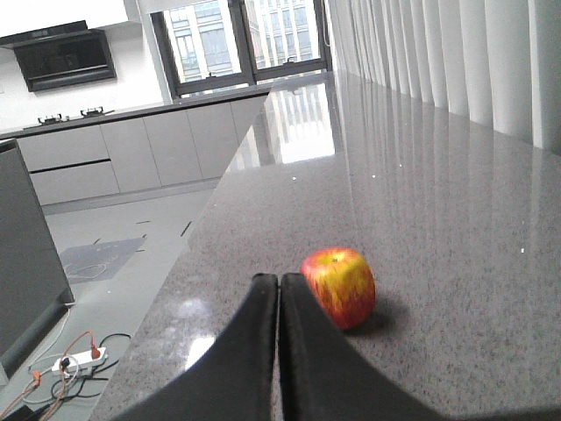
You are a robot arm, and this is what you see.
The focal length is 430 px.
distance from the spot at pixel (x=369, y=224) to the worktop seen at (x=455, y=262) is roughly 16.5 cm
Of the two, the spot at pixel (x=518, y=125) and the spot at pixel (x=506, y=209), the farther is the spot at pixel (x=518, y=125).
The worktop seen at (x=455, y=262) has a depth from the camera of 49.7 cm.
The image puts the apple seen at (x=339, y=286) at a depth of 39.0 cm.
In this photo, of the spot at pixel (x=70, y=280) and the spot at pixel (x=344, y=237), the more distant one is the spot at pixel (x=70, y=280).
